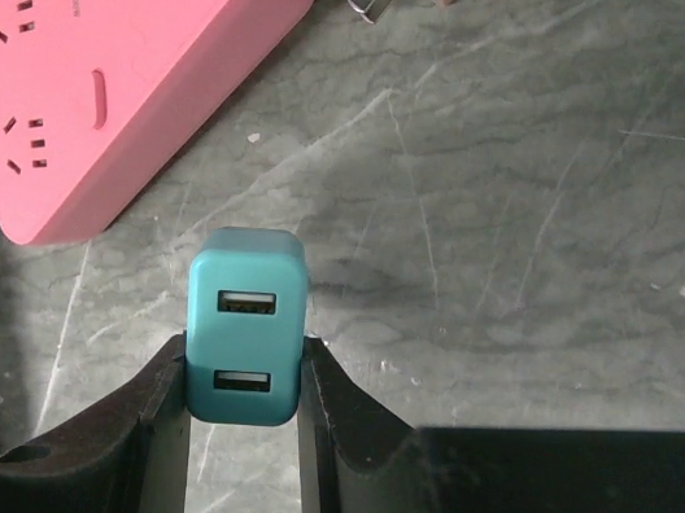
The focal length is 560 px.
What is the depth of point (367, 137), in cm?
17.4
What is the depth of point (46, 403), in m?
0.245
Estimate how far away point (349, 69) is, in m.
0.173
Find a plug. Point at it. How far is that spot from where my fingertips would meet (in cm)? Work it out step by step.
Where the fingertips would meet: pixel (251, 348), depth ≈ 14.9 cm
Plug: pixel (249, 276), depth ≈ 12.0 cm
Ahead = object depth - fingertip depth = 12.0 - 14.9 = -2.9 cm
Right of the fingertips ≈ 0.1 cm
Down from the fingertips ≈ -1.9 cm
Straight-line distance = √(ahead² + right² + down²) = √((-2.9)² + 0.1² + (-1.9)²) = 3.5 cm
